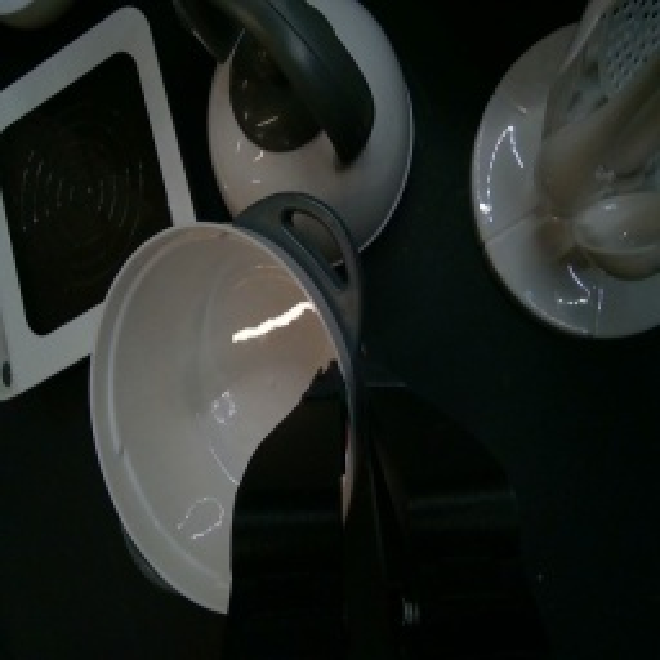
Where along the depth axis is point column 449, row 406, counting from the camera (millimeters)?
Roughly 218 mm
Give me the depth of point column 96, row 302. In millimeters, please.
Roughly 251 mm
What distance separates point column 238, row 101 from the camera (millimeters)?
Roughly 202 mm
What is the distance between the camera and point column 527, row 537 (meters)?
Roughly 0.207 m
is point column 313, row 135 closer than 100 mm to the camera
No
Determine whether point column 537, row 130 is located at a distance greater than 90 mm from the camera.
Yes
